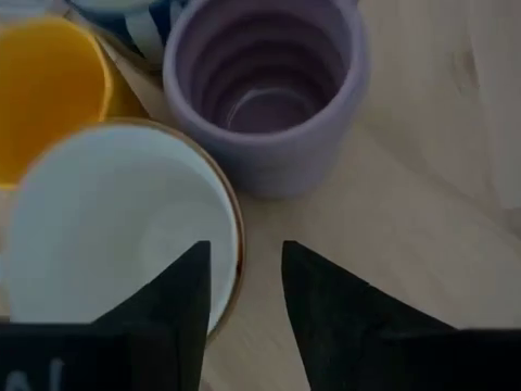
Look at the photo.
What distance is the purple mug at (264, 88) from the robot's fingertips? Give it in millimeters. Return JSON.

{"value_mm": 149}

